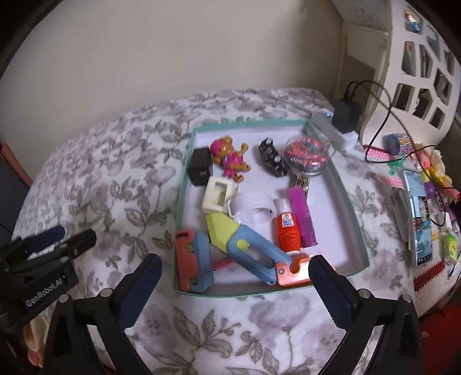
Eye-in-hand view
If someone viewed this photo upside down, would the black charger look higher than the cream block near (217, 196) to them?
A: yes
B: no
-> B: no
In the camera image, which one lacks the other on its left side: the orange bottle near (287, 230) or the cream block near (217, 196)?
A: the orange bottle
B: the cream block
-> B: the cream block
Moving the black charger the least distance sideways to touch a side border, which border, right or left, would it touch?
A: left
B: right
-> B: right
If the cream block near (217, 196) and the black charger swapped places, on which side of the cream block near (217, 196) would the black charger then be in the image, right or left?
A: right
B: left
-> B: left
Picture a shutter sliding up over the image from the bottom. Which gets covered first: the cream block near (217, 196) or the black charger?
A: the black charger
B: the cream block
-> B: the cream block
